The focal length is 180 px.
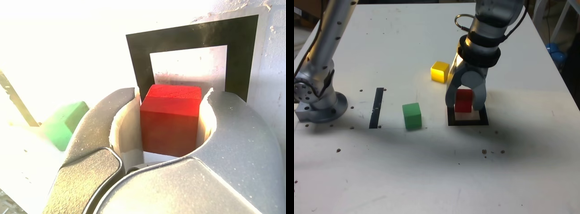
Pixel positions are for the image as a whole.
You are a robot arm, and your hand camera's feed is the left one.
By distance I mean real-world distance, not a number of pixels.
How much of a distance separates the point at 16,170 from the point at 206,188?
0.46 metres

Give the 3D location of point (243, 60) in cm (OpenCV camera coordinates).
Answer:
(7.8, -3.6, 14.2)

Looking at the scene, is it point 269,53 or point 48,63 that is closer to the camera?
point 269,53

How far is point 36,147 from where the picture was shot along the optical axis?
0.31m

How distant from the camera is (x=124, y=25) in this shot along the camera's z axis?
15.0cm

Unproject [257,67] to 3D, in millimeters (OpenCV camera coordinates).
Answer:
(89, -30, 142)

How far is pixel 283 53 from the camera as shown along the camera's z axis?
13.2 centimetres

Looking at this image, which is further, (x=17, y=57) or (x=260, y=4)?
(x=17, y=57)

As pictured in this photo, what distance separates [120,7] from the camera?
0.14 metres

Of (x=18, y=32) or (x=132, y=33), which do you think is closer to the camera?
(x=132, y=33)

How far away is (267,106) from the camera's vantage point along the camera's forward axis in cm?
15.9

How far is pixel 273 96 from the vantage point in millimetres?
152

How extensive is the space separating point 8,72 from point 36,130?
9.9 centimetres

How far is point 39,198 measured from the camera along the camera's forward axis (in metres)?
0.46

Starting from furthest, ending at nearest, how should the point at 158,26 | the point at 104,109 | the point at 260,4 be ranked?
the point at 158,26 → the point at 260,4 → the point at 104,109

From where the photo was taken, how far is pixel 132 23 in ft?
0.48

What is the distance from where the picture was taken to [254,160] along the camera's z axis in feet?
0.20

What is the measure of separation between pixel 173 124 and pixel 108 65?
0.312 ft

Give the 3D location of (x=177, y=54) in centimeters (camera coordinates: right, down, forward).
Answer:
(2.9, -4.3, 15.3)

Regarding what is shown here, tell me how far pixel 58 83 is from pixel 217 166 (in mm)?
196

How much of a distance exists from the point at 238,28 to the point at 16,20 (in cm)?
19.8

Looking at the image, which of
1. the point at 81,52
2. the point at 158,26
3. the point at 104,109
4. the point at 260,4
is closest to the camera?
the point at 104,109

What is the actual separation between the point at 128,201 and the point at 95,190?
0.044ft
